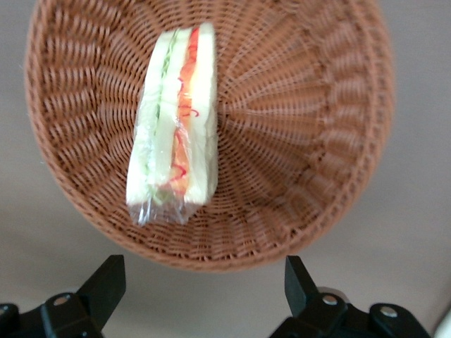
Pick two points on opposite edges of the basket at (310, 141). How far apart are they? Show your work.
Physical span ≈ 29.2 cm
Edges: (35, 135), (386, 135)
Apparent span = 386 - 35 = 351 px
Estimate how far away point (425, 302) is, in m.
0.31
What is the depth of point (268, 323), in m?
0.34
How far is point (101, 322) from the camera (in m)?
0.12
